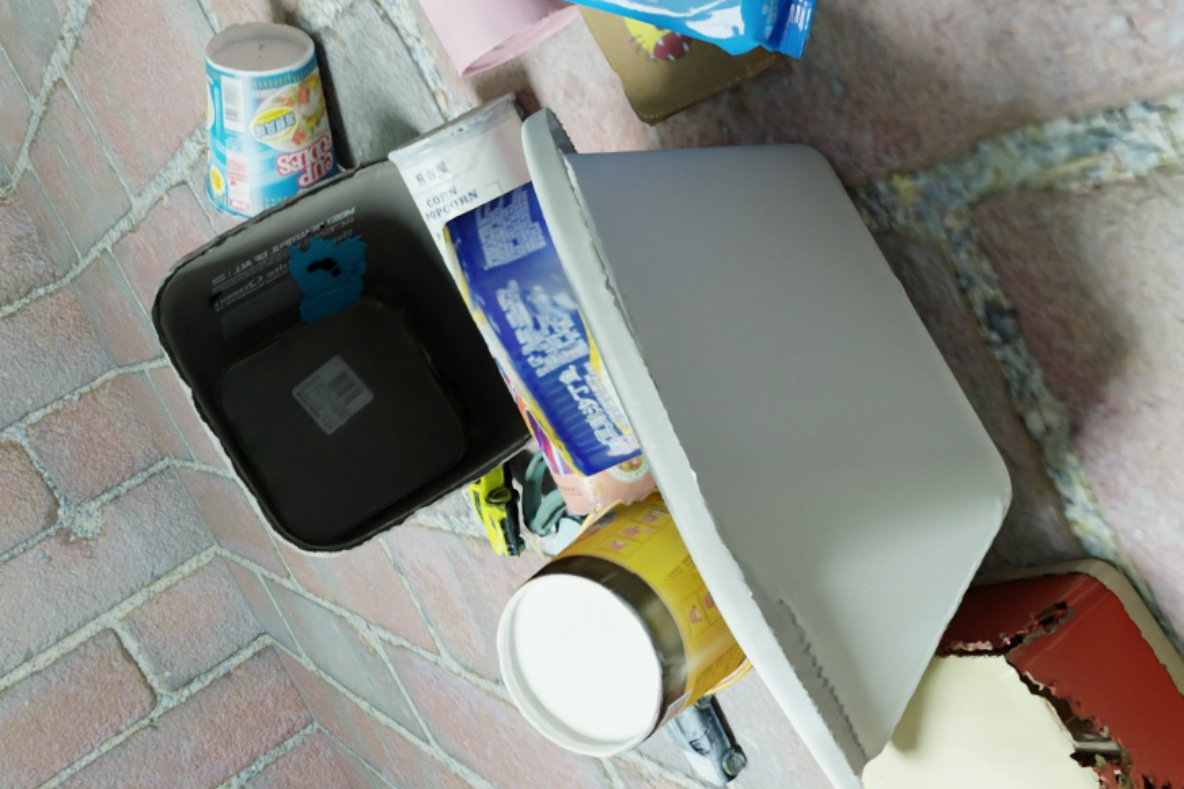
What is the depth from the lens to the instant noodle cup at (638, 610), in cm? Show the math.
Opposite edges: (514, 703), (703, 579)
Physical size parallel to the image plane ≈ 11.6 cm
Size in the image = √((703 - 514)² + (703 - 579)²) = 226 px
Focal length ≈ 1250 px
Distance from the camera = focal length · physical size / size in the image = 1250 · 11.6 / 226 = 64.2 cm
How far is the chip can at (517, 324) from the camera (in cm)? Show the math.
Opposite edges: (448, 122), (637, 500)
Physical size parallel to the image plane ≈ 22.2 cm
Size in the image = √((637 - 448)² + (500 - 122)²) = 423 px
Distance from the camera = focal length · physical size / size in the image = 1250 · 22.2 / 423 = 65.6 cm
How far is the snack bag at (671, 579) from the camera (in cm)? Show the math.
Opposite edges: (594, 522), (744, 674)
Physical size parallel to the image plane ≈ 13.6 cm
Size in the image = √((744 - 594)² + (674 - 522)²) = 214 px
Distance from the camera = focal length · physical size / size in the image = 1250 · 13.6 / 214 = 79.4 cm
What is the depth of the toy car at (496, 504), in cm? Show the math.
Opposite edges: (488, 472), (516, 556)
Physical size parallel to the image plane ≈ 6.1 cm
Size in the image = √((516 - 488)² + (556 - 472)²) = 89 px
Distance from the camera = focal length · physical size / size in the image = 1250 · 6.1 / 89 = 85.7 cm
